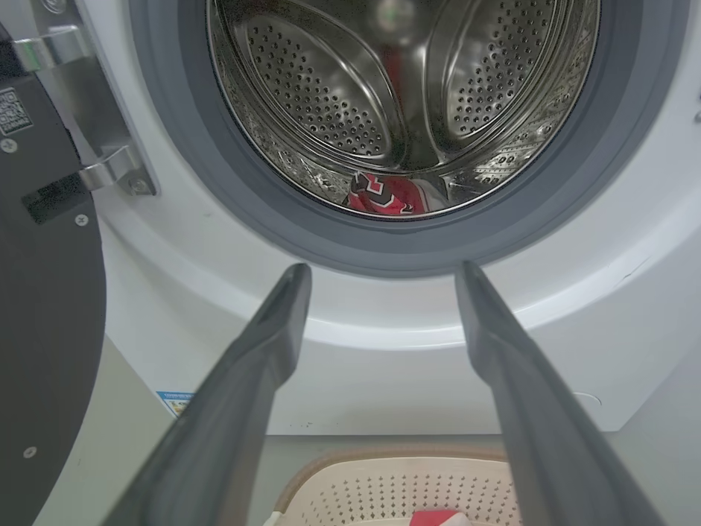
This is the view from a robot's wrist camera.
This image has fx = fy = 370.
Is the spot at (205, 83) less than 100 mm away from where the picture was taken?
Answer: No
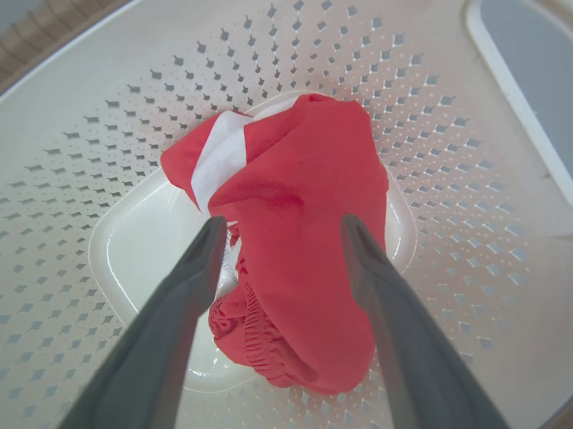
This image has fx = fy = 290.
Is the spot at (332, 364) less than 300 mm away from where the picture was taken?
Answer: Yes
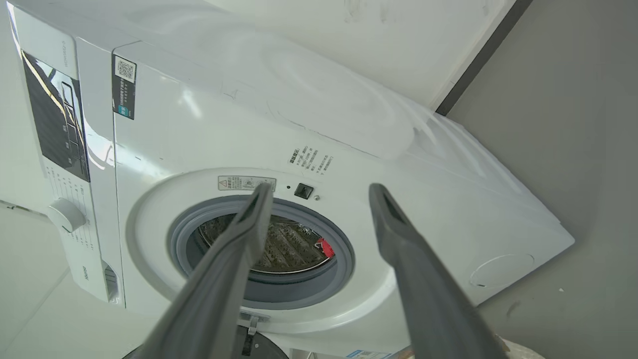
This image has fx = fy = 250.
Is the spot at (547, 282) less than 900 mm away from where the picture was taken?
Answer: Yes
